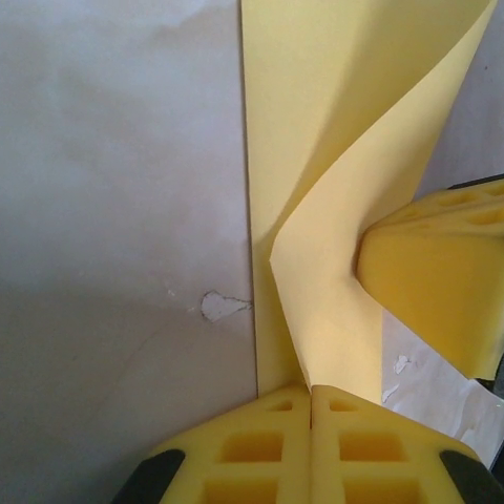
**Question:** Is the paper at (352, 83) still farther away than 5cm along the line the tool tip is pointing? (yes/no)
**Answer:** No.

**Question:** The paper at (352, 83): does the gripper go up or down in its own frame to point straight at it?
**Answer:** Up.

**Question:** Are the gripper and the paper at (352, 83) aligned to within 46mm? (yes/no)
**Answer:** No.

